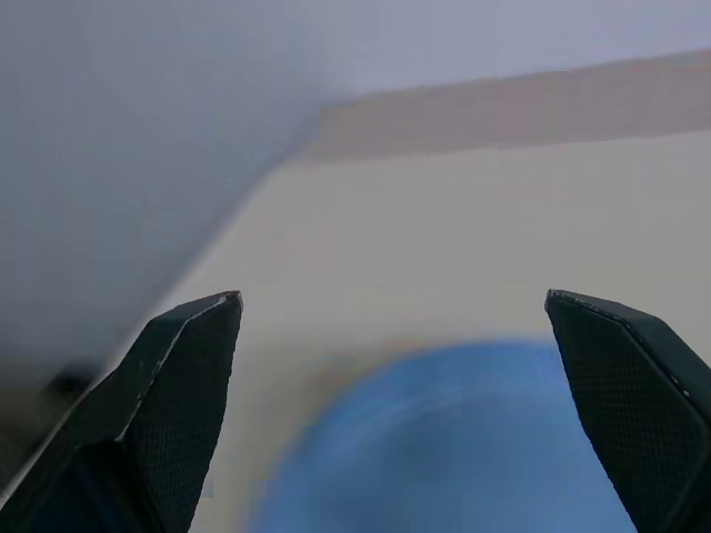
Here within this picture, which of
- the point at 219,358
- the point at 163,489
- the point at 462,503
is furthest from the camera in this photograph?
the point at 462,503

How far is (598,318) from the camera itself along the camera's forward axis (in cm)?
8.1

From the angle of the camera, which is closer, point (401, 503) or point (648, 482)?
point (648, 482)

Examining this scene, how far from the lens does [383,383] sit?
197mm

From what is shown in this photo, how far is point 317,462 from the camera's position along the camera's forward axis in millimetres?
174

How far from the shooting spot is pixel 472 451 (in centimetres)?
17.1

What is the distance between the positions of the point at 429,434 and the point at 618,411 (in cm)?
11.5

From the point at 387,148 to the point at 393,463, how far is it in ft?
1.12

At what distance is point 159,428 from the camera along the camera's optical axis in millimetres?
64

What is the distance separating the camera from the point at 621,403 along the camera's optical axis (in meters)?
0.07

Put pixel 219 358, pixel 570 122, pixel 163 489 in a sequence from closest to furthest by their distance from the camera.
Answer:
1. pixel 163 489
2. pixel 219 358
3. pixel 570 122

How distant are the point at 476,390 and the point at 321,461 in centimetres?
7.1

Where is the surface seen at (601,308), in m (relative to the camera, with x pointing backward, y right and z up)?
(-0.082, 0.046, -0.008)

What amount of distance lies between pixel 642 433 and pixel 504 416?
11.5 cm

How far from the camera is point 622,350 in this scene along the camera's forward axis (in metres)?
0.07

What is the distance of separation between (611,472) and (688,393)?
0.03 meters

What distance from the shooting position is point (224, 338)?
0.09 metres

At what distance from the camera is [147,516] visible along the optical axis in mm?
62

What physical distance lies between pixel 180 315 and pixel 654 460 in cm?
8.0

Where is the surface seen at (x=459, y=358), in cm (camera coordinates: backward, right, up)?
(-20.0, 4.7, -4.1)

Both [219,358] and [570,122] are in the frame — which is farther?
[570,122]

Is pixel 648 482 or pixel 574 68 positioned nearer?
pixel 648 482

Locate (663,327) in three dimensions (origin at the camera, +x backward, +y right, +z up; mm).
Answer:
(-73, 52, -10)
